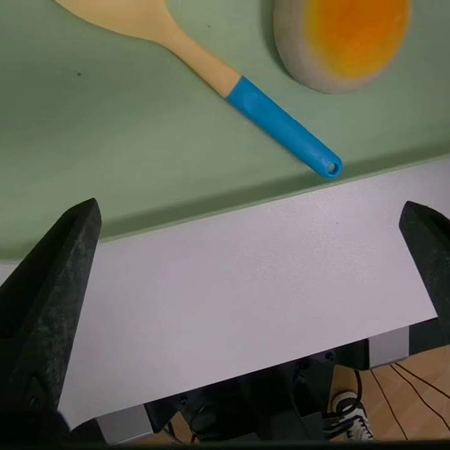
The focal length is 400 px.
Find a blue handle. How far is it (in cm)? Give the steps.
Location: (247, 97)
Edges: (234, 88), (338, 175)
Size in pixels = sqrt((338 - 234)^2 + (175 - 88)^2) = 136 px
Physical size ≈ 7.6 cm
Distance = focal length * physical size / size in pixels = 400 * 7.6 / 136 = 22.4 cm
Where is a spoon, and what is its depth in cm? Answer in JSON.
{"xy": [139, 19], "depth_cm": 19.0}
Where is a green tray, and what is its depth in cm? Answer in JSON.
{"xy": [44, 114], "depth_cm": 20.4}
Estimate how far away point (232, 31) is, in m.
0.205
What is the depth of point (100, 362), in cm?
27.4
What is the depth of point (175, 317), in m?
0.270
